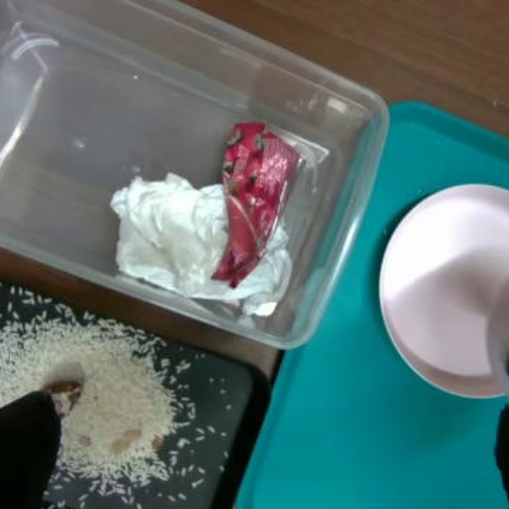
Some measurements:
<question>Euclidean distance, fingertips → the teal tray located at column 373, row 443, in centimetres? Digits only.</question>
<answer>34</answer>
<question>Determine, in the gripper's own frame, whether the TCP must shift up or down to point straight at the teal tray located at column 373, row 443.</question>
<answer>down</answer>
